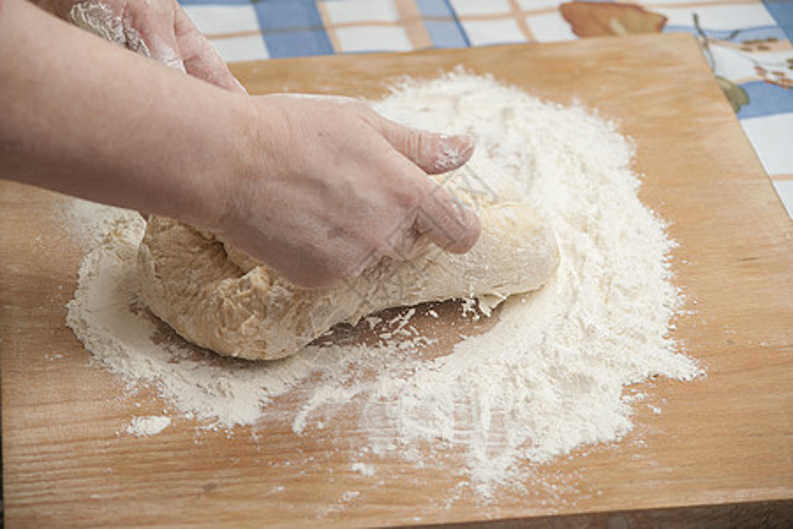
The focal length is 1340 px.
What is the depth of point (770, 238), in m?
0.80
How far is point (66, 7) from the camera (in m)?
0.75
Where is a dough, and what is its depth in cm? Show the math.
Pixel: (296, 314)
Edges: (145, 300), (557, 258)
Size in pixels = sqrt((557 - 145)**2 + (300 - 258)**2) = 414 px
True size ~ 22.5 cm
Distance = focal length * true size / size in pixels = 1340 * 22.5 / 414 = 72.8 cm
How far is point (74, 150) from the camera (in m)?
0.58
